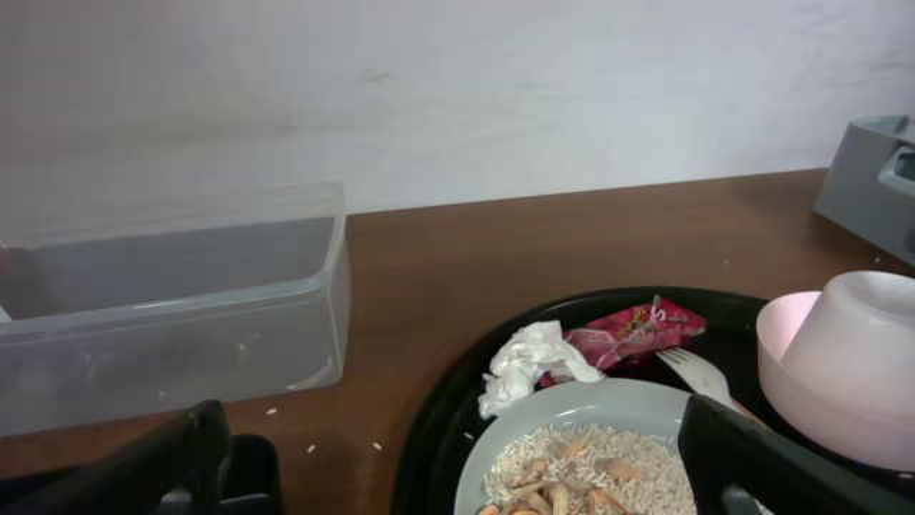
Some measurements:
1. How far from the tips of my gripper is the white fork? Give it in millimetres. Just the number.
267
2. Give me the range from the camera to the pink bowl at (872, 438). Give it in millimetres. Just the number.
234
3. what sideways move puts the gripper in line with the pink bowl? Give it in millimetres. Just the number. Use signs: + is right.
211
